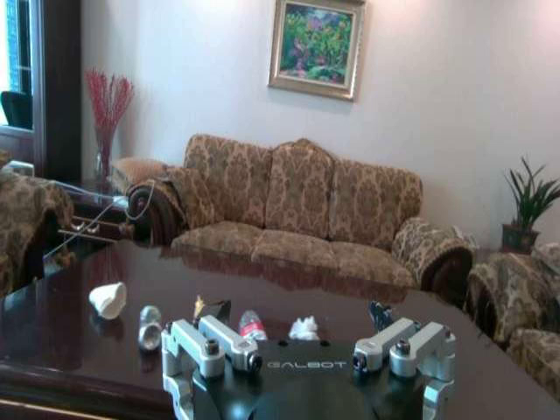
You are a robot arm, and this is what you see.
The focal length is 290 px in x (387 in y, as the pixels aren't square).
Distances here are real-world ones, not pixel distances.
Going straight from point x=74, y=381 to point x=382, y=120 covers 262 centimeters.
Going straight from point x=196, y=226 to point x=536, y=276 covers 204 centimeters.
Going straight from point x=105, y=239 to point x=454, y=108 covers 302 centimeters.
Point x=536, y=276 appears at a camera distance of 149 centimeters.
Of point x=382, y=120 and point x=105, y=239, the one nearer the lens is point x=105, y=239.
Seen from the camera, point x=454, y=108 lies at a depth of 260 centimeters.
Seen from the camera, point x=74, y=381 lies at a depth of 63 centimeters.
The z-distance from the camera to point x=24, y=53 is 238 centimeters.
